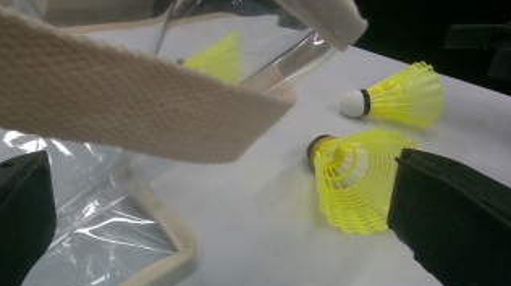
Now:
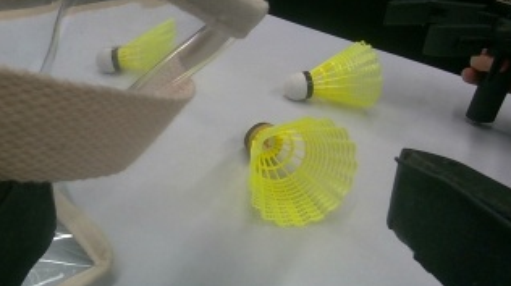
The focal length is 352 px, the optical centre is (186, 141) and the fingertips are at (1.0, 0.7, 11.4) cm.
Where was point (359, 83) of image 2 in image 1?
[419, 102]
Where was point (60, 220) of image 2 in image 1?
[146, 210]
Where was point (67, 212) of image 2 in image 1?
[151, 203]
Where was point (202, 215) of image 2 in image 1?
[270, 217]
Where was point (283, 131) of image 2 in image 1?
[347, 144]
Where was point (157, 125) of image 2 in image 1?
[264, 123]
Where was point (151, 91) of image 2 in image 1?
[259, 91]
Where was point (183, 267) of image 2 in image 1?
[256, 262]
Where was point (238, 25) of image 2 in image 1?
[345, 39]
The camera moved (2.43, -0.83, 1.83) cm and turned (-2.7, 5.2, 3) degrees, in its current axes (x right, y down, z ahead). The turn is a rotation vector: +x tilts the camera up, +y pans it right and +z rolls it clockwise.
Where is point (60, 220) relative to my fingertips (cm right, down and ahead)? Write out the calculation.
Same point in image 1: (146, 210)
Lens distortion: small
With the camera's turn undone = (146, 210) rotated by (2.7, -5.2, -3) degrees = (117, 197)
Parallax in x = 117 - 60 = 57 px
Pixels from centre = 117 - 186 = -69 px
Depth = (focal length * move right - pixels from centre * move ahead) / parallax = (352 * 2.43 - (-69) * 1.83) / 57 = (855.36 - (-126.27)) / 57 = 981.63 / 57 = 17.2 cm
Right of the camera = (x - centre x) * depth / focal length = (60 - 186) * 17.2 / 352 = -6.2 cm
Down from the camera = (y - centre y) * depth / focal length = (220 - 141) * 17.2 / 352 = 3.9 cm
From the fingertips = (right, down, depth) - fingertips = (-6.2, 3.9, 17.2) - (1.0, 0.7, 11.4) = (-7.2, 3.2, 5.8) cm
Between the fingers? no
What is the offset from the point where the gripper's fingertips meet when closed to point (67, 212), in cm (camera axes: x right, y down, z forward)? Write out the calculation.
Same point in image 1: (151, 203)
Lens distortion: small
With the camera's turn undone = (151, 203) rotated by (2.7, -5.2, -3) degrees = (122, 189)
Parallax in x = 122 - 67 = 55 px
Pixels from centre = 122 - 186 = -64 px
Depth = (focal length * move right - pixels from centre * move ahead) / parallax = (352 * 2.43 - (-64) * 1.83) / 55 = (855.36 - (-117.12)) / 55 = 972.48 / 55 = 17.7 cm
Right of the camera = (x - centre x) * depth / focal length = (67 - 186) * 17.7 / 352 = -6.0 cm
Down from the camera = (y - centre y) * depth / focal length = (212 - 141) * 17.7 / 352 = 3.6 cm
From the fingertips = (right, down, depth) - fingertips = (-6.0, 3.6, 17.7) - (1.0, 0.7, 11.4) = (-7.0, 2.9, 6.3) cm
Between the fingers? no
